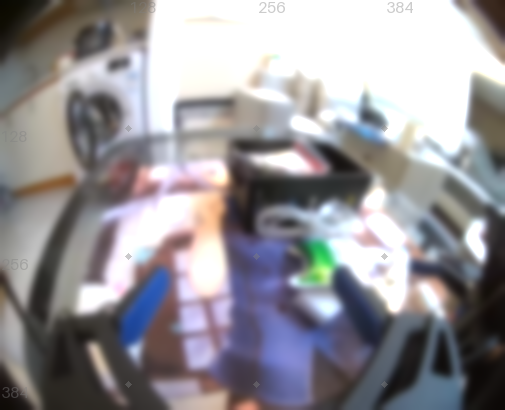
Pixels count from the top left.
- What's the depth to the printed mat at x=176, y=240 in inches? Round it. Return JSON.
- {"answer_in": 8}
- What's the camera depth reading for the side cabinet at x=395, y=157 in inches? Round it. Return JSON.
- {"answer_in": 24}
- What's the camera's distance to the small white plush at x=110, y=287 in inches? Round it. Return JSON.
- {"answer_in": 6}
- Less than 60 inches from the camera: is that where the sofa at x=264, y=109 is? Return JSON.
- {"answer": true}
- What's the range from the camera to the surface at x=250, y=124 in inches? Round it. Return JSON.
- {"answer_in": 44}
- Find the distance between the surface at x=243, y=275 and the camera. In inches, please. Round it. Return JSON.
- {"answer_in": 7}
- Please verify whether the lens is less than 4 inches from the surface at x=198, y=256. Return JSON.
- {"answer": false}
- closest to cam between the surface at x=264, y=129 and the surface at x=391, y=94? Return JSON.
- {"answer": "surface at x=264, y=129"}
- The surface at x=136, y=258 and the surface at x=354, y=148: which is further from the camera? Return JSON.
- {"answer": "surface at x=354, y=148"}
